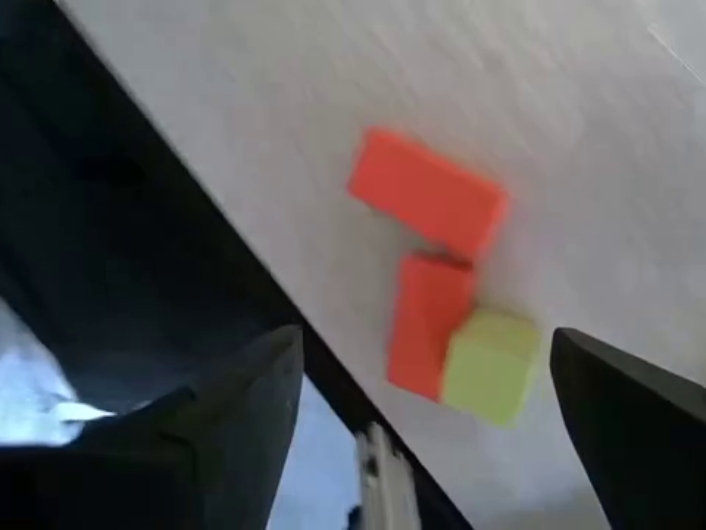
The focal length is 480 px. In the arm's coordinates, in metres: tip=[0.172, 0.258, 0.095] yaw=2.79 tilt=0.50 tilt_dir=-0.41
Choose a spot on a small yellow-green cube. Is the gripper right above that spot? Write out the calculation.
Small yellow-green cube: pixel (489, 367)
Going straight down, the gripper lands at: (529, 241)
Error right in the picture ≈ -0.004 m
Error up in the picture ≈ -0.042 m
Picture right, in the arm's axes = (cos(yaw), sin(yaw)) = (cos(2.79), sin(2.79)) = (-0.939, 0.344)
Picture up, in the arm's axes = (-sin(yaw), cos(yaw)) = (-0.344, -0.939)
Move = error right · picture right + error up · picture up = -0.004 · (-0.939, 0.344) + (-0.042) · (-0.344, -0.939) = (0.018, 0.038) m
Target = tip + move = (0.172, 0.258) + (0.018, 0.038) = (0.190, 0.296) m
Length of the move = √(0.018² + 0.038²) = 0.042 m
Lined up (within 0.02 m)? 0.042 ≥ 0.02, so no
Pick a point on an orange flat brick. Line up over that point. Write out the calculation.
Orange flat brick: pixel (427, 193)
Going straight down, the gripper lands at: (529, 241)
Error right in the picture ≈ -0.038 m
Error up in the picture ≈ 0.018 m
Picture right, in the arm's axes = (cos(yaw), sin(yaw)) = (cos(2.79), sin(2.79)) = (-0.939, 0.344)
Picture up, in the arm's axes = (-sin(yaw), cos(yaw)) = (-0.344, -0.939)
Move = error right · picture right + error up · picture up = -0.038 · (-0.939, 0.344) + 0.018 · (-0.344, -0.939) = (0.029, -0.030) m
Target = tip + move = (0.172, 0.258) + (0.029, -0.030) = (0.201, 0.228) m
Length of the move = √(0.029² + (-0.030)²) = 0.042 m
Lined up already (within 0.02 m)? 0.042 ≥ 0.02, so no
